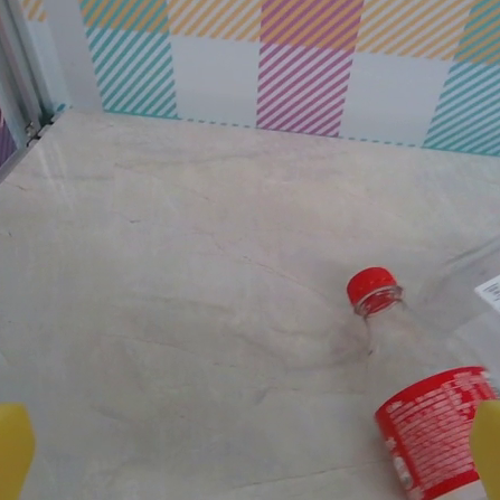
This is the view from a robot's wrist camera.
1. whats the distance to the tan-and-red-labelled plastic bottle from the gripper fingers
[mm] Just the number.
138
